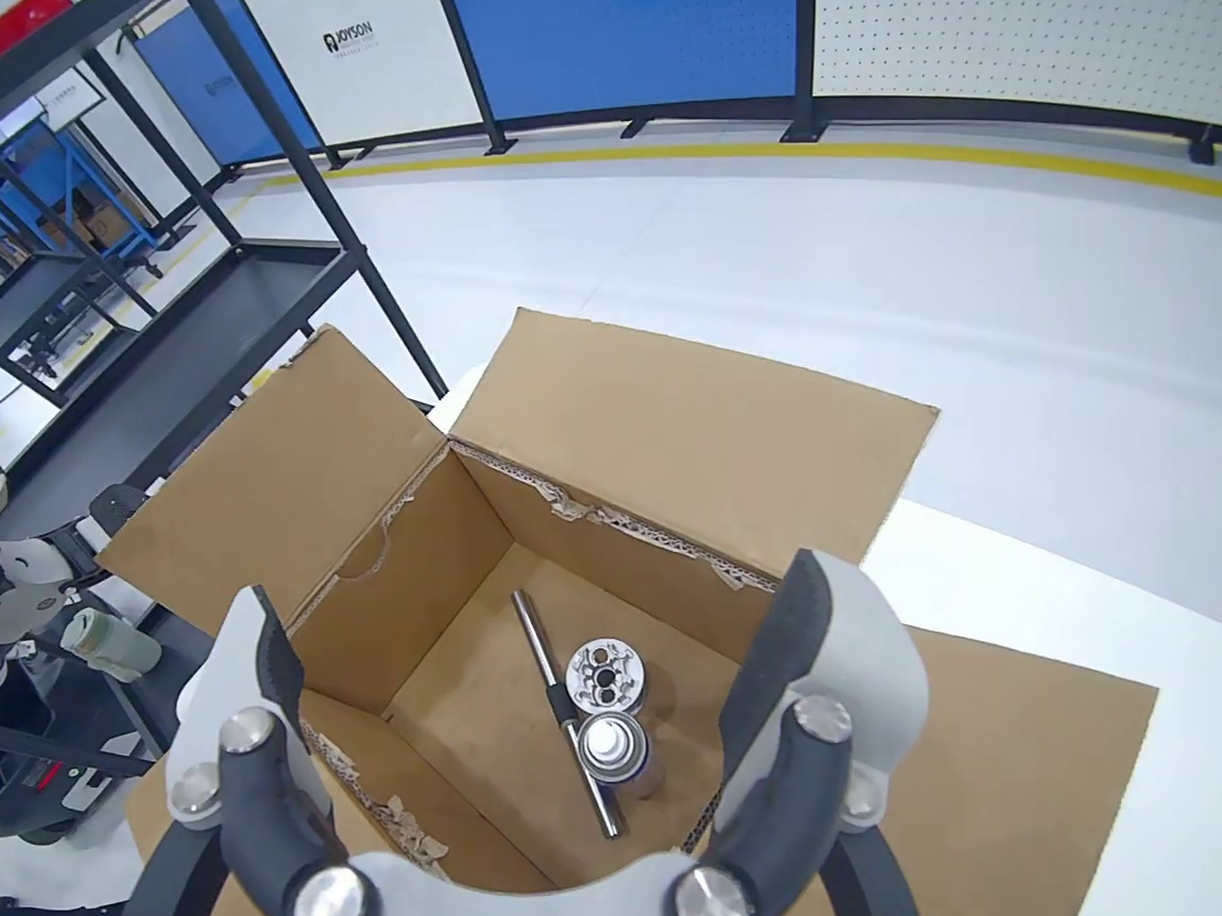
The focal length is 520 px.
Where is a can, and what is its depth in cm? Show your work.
Pixel: (619, 758)
Edge pixels: (588, 772), (649, 741)
Size in pixels = √((649 - 588)² + (772 - 741)²) = 68 px
Real size ≈ 4.4 cm
Distance = focal length · real size / size in pixels = 520 · 4.4 / 68 = 33.6 cm
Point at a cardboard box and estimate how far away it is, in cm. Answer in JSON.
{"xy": [648, 482], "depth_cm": 32.4}
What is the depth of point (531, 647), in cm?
46.4
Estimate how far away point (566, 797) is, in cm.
39.4
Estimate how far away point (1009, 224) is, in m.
1.313
